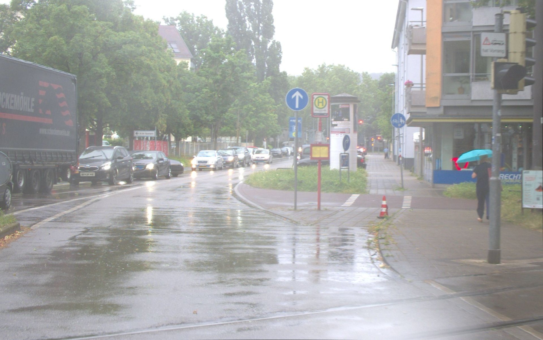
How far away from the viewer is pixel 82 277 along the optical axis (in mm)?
11592

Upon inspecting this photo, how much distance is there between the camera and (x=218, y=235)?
25.0m

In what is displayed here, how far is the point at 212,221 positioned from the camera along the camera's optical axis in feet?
81.7

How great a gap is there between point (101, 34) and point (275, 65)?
24.5m

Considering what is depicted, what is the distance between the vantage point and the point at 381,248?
622 inches

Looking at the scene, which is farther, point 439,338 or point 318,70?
point 318,70

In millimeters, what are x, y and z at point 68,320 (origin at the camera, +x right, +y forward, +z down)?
(-1820, 8739, 1372)

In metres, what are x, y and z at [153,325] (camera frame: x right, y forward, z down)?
(-1.04, 8.63, 1.40)

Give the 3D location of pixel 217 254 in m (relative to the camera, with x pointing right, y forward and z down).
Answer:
(-1.33, 24.96, 2.24)

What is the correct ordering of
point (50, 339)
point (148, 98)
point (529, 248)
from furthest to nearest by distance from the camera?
point (148, 98) > point (529, 248) > point (50, 339)

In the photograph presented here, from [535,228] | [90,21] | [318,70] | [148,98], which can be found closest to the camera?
[535,228]

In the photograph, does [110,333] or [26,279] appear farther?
[26,279]

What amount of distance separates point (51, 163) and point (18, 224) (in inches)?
572

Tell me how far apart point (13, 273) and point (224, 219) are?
13.3m

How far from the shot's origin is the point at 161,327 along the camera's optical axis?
8.52 metres

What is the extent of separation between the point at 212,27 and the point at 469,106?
15.0 meters

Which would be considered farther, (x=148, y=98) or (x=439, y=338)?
(x=148, y=98)

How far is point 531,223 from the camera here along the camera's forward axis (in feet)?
70.2

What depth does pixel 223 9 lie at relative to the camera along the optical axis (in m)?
24.7

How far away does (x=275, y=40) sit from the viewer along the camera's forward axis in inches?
977

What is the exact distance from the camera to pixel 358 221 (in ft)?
72.4

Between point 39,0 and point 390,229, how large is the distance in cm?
5417

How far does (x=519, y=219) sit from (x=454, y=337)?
49.2ft
